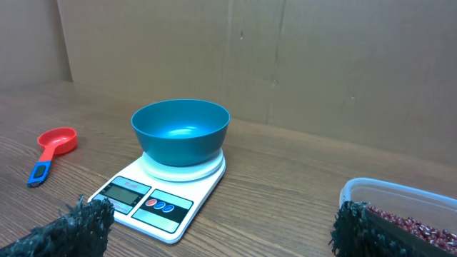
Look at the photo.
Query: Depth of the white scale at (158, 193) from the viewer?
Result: 34.2 cm
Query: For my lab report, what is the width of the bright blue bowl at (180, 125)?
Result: 13.7 cm
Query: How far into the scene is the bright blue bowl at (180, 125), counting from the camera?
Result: 47.8 cm
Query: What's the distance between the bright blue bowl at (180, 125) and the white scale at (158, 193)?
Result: 17.0 cm
